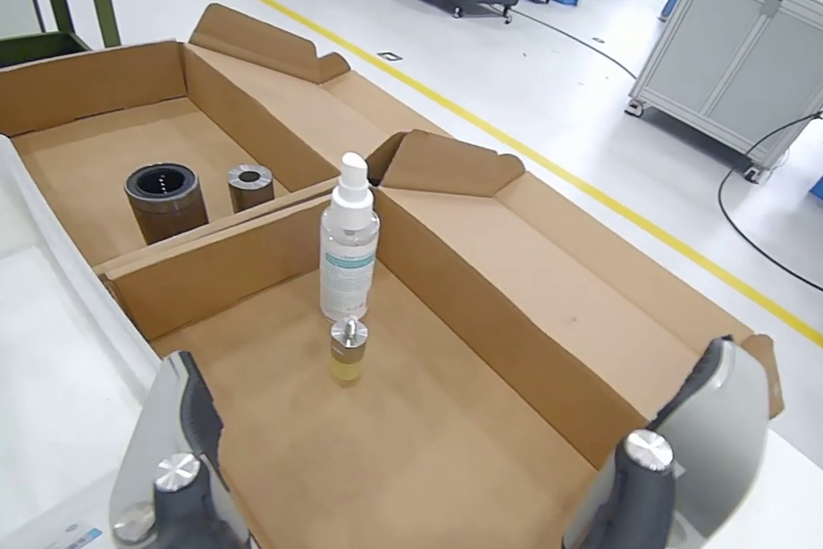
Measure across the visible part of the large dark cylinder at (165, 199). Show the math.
Actual size ≈ 5.1 cm
Edge pixels: (133, 211), (200, 187)
Size in pixels = √((200 − 133)² + (211 − 187)²) = 71 px
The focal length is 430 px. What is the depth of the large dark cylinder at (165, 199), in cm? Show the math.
Distance = focal length × actual size / size in pixels = 430 × 5.1 / 71 = 30.9 cm
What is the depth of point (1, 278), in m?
0.323
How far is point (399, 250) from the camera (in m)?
0.385
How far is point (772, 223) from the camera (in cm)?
212.2
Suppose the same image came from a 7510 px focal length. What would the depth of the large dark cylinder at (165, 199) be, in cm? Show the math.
Distance = focal length × actual size / size in pixels = 7510 × 5.1 / 71 = 539.5 cm
